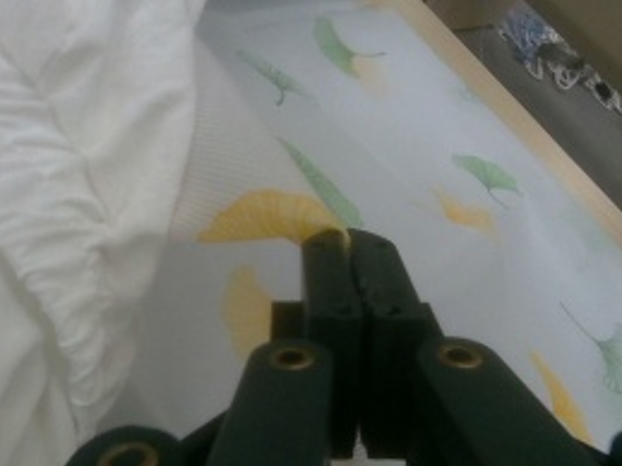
### Point (548,205) or point (202,270): which one is farther away from the camera?
Point (548,205).

### Of point (351,359) and point (207,392), which is a longer way from the camera?
Point (207,392).

### distance point (202,270) and point (548,205)
259 mm.

### Can you estimate how far point (385,390) is from point (572,236)?
330 mm.

### Quick one: how much further out is point (30,195) than point (385,390)?
78 mm.

### Estimate how far from the lens point (572,236) is.
362 mm.

### Between point (207,392) and point (351,359), what's the distance?
138 mm.

